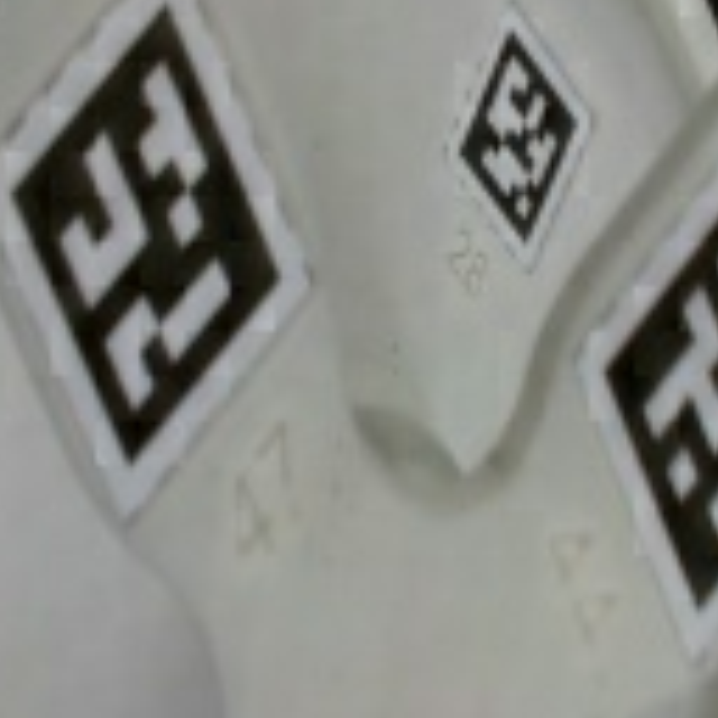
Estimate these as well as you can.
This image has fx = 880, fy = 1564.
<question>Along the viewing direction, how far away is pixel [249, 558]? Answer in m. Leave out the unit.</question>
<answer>0.10</answer>
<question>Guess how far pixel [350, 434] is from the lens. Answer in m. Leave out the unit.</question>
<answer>0.10</answer>
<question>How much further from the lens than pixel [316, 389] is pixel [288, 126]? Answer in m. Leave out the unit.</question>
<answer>0.11</answer>
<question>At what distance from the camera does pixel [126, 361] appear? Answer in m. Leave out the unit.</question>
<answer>0.10</answer>
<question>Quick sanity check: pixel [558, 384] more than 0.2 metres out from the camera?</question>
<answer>No.</answer>
